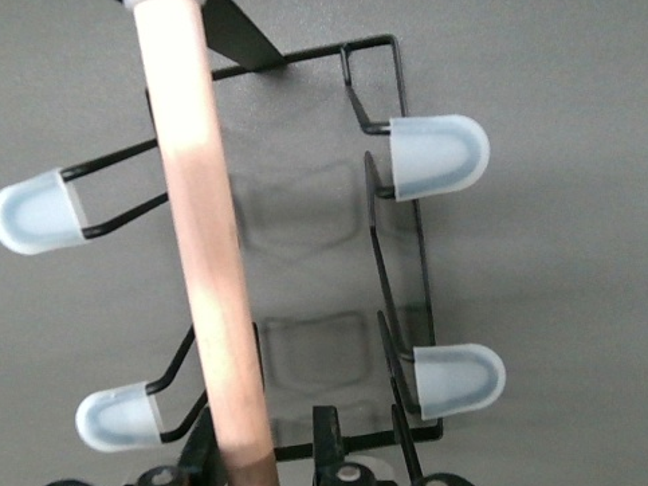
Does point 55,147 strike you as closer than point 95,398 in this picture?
No

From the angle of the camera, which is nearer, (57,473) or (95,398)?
(95,398)

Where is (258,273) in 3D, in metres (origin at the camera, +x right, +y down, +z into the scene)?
(-0.037, 0.017, 0.293)

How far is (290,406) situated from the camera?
0.309m

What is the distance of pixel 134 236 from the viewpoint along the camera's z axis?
291 mm

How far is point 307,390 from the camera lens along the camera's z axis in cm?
30.6

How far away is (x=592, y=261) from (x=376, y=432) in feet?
0.514

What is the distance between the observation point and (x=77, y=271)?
0.971 feet

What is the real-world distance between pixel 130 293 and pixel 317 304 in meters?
0.109

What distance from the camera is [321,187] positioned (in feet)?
0.929

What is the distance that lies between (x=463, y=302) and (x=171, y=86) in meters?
0.231

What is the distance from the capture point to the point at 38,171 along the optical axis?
11.21 inches

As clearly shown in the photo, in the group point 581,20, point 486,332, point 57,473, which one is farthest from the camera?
point 57,473

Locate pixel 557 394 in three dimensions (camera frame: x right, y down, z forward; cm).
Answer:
(13.5, 8.8, 30.2)

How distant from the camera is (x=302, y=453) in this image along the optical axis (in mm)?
314

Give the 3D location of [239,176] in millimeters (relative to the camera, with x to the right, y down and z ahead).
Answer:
(-46, -36, 283)

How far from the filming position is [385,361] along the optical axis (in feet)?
0.988

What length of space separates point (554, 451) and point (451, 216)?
0.515 ft

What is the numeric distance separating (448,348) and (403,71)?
6.79 inches

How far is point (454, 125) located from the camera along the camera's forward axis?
128 mm

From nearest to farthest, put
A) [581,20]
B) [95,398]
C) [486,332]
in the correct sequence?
1. [95,398]
2. [581,20]
3. [486,332]

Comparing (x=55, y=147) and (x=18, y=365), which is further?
(x=18, y=365)

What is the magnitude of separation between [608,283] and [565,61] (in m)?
0.121
